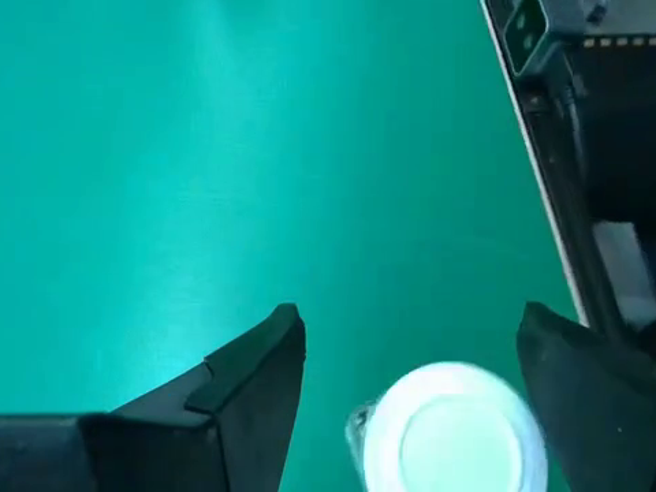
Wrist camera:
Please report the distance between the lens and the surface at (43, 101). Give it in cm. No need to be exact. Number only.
30
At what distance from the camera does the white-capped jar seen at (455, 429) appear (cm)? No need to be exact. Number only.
10
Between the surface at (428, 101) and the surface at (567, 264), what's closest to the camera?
surface at (567, 264)
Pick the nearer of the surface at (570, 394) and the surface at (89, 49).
surface at (570, 394)
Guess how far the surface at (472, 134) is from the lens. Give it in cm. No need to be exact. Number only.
30
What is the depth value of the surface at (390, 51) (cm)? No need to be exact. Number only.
33
